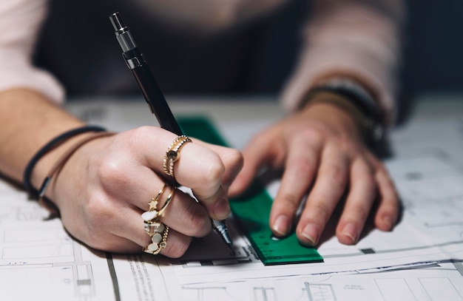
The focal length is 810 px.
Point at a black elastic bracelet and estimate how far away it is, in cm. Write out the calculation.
Position in the image: (49, 149)
Edge pixels: (22, 181), (97, 126)
Span in pixels = sqrt((97 - 22)**2 + (181 - 126)**2) = 93 px
True span ~ 5.5 cm
Distance = focal length * true span / span in pixels = 810 * 5.5 / 93 = 47.9 cm
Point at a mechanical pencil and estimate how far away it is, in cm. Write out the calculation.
Position in the image: (151, 92)
Edge pixels: (112, 15), (229, 243)
Span in pixels = sqrt((229 - 112)**2 + (243 - 15)**2) = 256 px
True span ~ 13.2 cm
Distance = focal length * true span / span in pixels = 810 * 13.2 / 256 = 41.8 cm
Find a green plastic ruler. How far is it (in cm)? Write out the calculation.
Position in the image: (254, 209)
Edge pixels: (188, 116), (292, 262)
Span in pixels = sqrt((292 - 188)**2 + (262 - 116)**2) = 179 px
True span ~ 10.7 cm
Distance = focal length * true span / span in pixels = 810 * 10.7 / 179 = 48.4 cm
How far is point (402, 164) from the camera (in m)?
0.598
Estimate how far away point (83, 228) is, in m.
0.433
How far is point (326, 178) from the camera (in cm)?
49.5
